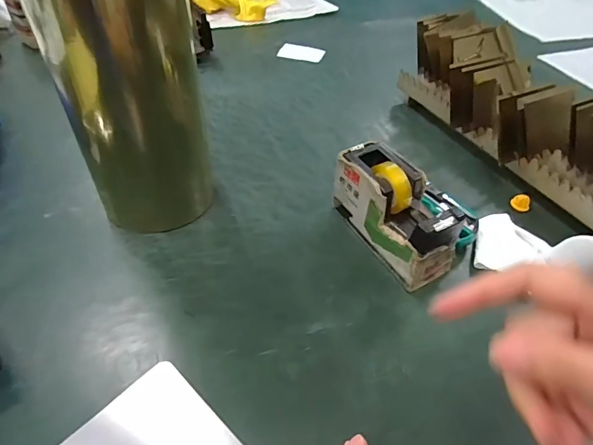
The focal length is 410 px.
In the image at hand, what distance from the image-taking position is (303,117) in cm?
60.2

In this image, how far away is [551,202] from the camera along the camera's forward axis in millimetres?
470

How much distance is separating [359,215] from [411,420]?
19.5 cm

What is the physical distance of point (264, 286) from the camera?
0.391 meters

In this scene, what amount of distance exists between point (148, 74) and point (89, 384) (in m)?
0.255

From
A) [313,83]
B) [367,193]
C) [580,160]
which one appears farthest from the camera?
[313,83]

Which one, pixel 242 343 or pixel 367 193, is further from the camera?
pixel 367 193

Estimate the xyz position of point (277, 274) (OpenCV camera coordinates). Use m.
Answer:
(-0.018, 0.051, 0.402)

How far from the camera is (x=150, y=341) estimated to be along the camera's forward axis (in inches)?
13.73

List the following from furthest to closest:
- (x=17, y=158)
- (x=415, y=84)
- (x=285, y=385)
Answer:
(x=415, y=84) → (x=17, y=158) → (x=285, y=385)

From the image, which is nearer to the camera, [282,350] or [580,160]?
[282,350]

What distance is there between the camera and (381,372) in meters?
0.339

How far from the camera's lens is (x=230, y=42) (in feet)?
2.440

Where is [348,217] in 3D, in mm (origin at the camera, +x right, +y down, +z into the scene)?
(57, -5, 449)

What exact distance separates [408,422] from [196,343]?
184 millimetres

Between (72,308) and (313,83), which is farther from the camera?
(313,83)

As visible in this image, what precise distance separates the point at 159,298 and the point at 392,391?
0.723ft

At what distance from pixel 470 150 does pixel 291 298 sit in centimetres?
33.5

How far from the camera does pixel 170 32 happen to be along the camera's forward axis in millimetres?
334

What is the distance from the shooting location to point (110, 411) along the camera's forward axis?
2001 millimetres

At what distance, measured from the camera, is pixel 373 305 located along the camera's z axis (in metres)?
0.386

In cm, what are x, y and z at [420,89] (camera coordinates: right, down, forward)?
(18.2, -19.5, 59.7)

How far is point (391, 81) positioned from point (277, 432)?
56.5 centimetres
